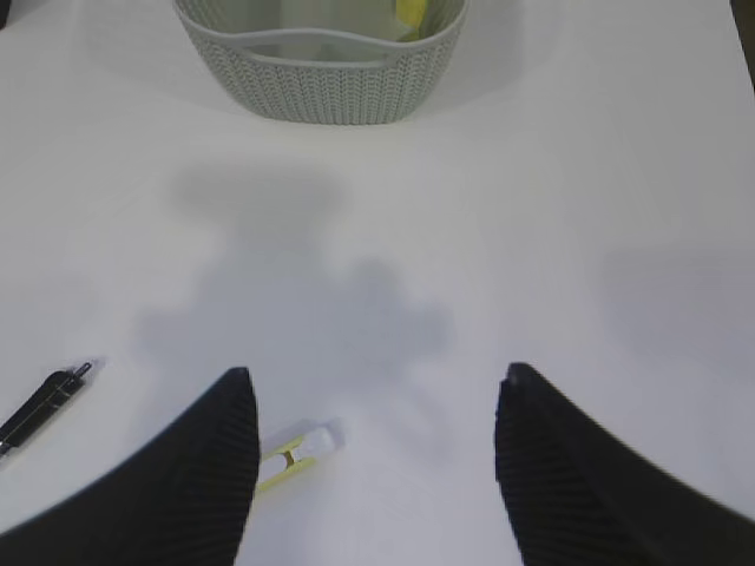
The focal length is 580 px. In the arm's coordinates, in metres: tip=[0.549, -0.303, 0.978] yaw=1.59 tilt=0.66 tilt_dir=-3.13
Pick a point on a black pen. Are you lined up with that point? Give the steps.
Black pen: at (64, 383)
Going straight down, the gripper lands at: (364, 390)
Gap right in the picture ≈ -0.154 m
Gap up in the picture ≈ 0.005 m
Picture right, in the arm's axes = (cos(yaw), sin(yaw)) = (cos(1.59), sin(1.59)) = (-0.019, 1.000)
Picture up, in the arm's axes = (-sin(yaw), cos(yaw)) = (-1.000, -0.019)
Move = gap right × picture right + gap up × picture up = -0.154 × (-0.019, 1.000) + 0.005 × (-1.000, -0.019) = (-0.002, -0.154) m
New position = tip + move = (0.549, -0.303) + (-0.002, -0.154) = (0.547, -0.457) m
Length of the move = √((-0.002)² + (-0.154)²) = 0.154 m
Lined up (within 0.02 m)? 0.154 ≥ 0.02, so no
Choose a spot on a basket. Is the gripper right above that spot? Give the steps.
Basket: at (381, 79)
Going straight down, the gripper lands at: (364, 390)
Gap right in the picture ≈ 0.009 m
Gap up in the picture ≈ 0.153 m
Picture right, in the arm's axes = (cos(yaw), sin(yaw)) = (cos(1.59), sin(1.59)) = (-0.019, 1.000)
Picture up, in the arm's axes = (-sin(yaw), cos(yaw)) = (-1.000, -0.019)
Move = gap right × picture right + gap up × picture up = 0.009 × (-0.019, 1.000) + 0.153 × (-1.000, -0.019) = (-0.153, 0.006) m
New position = tip + move = (0.549, -0.303) + (-0.153, 0.006) = (0.396, -0.297) m
Length of the move = √((-0.153)² + 0.006²) = 0.153 m
Lined up (within 0.02 m)? 0.153 ≥ 0.02, so no
